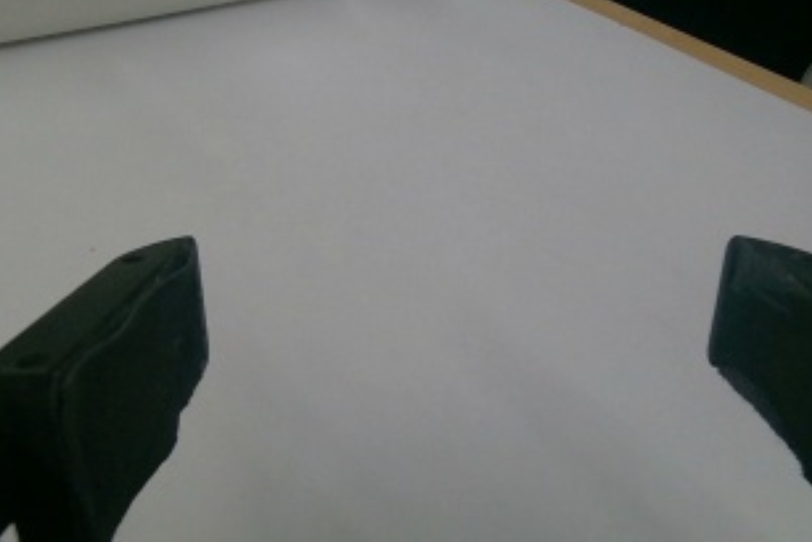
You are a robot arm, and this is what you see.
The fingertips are 0.08 m off the table.
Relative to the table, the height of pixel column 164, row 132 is 0.00 m.
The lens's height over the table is 0.16 m.
